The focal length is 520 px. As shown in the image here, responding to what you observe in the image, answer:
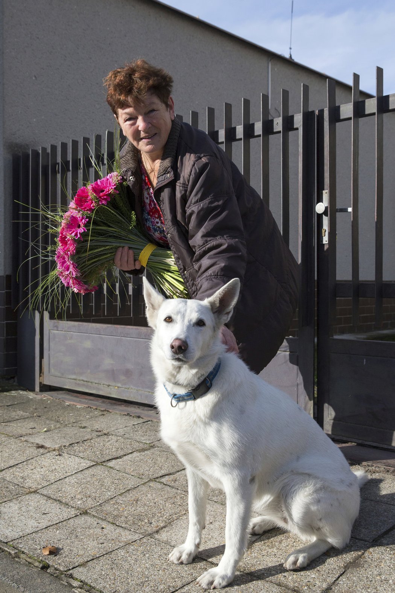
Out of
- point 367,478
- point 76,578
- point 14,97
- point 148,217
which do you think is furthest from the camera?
point 14,97

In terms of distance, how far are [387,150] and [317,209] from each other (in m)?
7.93

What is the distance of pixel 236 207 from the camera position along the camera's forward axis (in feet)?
9.48

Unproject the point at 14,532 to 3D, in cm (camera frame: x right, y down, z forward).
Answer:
(-96, 123, 272)

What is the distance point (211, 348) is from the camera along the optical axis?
2.37 meters

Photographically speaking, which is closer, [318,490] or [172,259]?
[318,490]

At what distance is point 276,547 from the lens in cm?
256

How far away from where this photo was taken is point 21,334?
6.28 meters

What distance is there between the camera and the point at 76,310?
20.1 feet

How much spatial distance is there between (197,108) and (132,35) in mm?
1469

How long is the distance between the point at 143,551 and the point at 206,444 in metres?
0.69

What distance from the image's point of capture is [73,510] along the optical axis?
9.75 ft

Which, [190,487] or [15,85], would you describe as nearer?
[190,487]

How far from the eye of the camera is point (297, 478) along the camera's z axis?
2371 millimetres

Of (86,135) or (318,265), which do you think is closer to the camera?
(318,265)

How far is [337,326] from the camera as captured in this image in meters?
8.83

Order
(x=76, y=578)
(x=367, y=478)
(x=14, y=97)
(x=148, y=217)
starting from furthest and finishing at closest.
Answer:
(x=14, y=97), (x=148, y=217), (x=367, y=478), (x=76, y=578)

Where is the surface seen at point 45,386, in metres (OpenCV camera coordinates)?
(-1.79, 1.06, 6.13)

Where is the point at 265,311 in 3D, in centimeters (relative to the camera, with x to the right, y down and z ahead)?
(41, 9, 310)

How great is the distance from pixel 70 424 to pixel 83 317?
1771mm

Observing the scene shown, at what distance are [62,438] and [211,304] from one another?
2500 millimetres

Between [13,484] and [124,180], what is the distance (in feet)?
6.96

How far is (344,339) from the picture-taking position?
3920mm
